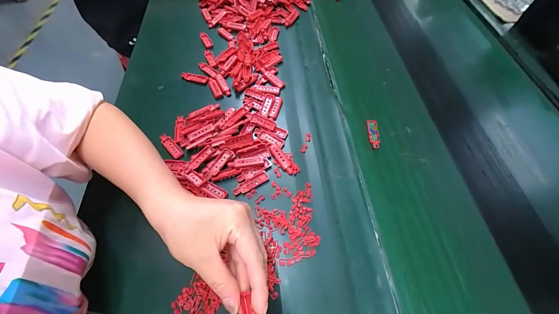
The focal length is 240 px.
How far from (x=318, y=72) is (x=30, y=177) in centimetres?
43.6

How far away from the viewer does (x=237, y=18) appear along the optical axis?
564mm

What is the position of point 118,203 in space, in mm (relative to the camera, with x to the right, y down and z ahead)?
(-205, 59, 309)

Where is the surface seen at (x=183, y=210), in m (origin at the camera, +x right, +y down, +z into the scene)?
(-0.086, 0.048, 0.219)

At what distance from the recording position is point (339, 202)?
13.50 inches

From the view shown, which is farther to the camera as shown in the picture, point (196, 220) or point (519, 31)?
point (519, 31)

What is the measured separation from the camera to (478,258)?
0.343 metres

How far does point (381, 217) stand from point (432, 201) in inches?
3.66

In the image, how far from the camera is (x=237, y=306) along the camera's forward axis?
21.1 cm

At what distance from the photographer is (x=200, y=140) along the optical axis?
0.386 meters

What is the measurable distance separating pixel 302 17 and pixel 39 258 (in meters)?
0.608

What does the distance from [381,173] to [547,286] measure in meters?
0.604

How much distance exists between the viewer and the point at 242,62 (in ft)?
1.568

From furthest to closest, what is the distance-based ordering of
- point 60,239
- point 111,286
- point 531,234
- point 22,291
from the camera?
1. point 531,234
2. point 111,286
3. point 60,239
4. point 22,291

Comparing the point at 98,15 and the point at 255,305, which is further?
the point at 98,15

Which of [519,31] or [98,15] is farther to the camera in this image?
[98,15]

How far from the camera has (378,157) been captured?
1.287ft

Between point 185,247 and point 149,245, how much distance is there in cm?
13.8

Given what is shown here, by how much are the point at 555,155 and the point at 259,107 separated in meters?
0.763

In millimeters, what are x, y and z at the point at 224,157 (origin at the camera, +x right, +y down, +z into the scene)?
(-84, 1, 373)

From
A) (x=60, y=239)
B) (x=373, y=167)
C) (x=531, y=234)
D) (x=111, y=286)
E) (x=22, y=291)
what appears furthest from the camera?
(x=531, y=234)

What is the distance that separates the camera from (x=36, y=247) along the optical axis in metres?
0.191

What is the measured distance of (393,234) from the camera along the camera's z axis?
0.335 metres
